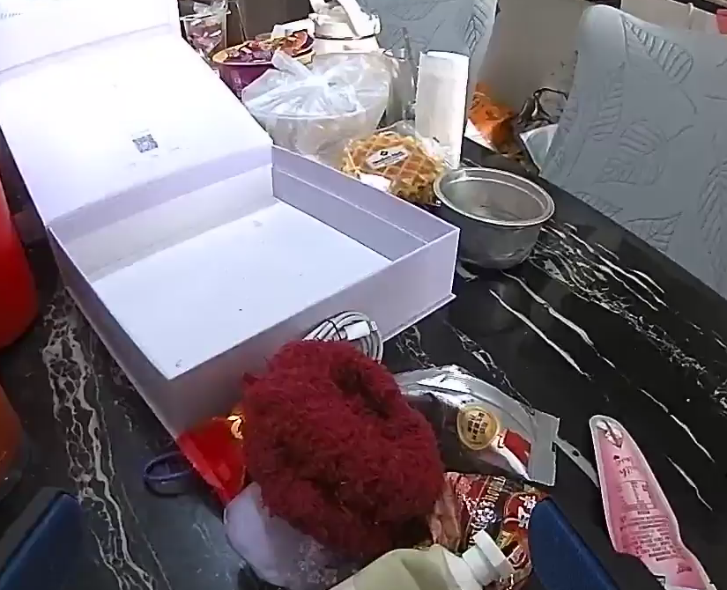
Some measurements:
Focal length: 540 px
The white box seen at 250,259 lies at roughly 43.2 cm from the camera.
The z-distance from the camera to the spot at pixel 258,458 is 20.6 cm.
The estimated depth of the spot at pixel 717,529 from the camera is 24.0 cm.
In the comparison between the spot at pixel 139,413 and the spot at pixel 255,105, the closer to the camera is the spot at pixel 139,413.
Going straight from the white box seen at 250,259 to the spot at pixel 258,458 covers 25.0 cm.
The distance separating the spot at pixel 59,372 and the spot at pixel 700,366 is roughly 46.2 cm.
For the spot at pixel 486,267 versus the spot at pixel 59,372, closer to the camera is the spot at pixel 59,372.
